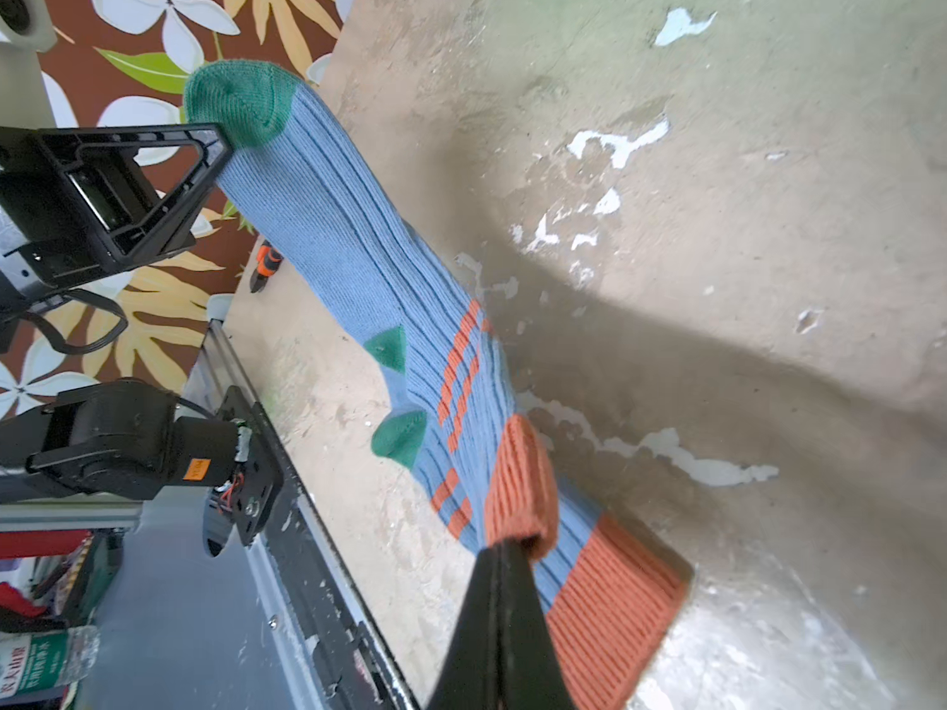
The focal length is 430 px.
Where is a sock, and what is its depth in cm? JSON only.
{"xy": [297, 177], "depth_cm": 24.1}
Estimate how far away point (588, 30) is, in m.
0.278
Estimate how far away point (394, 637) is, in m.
0.259
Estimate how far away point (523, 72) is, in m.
0.312
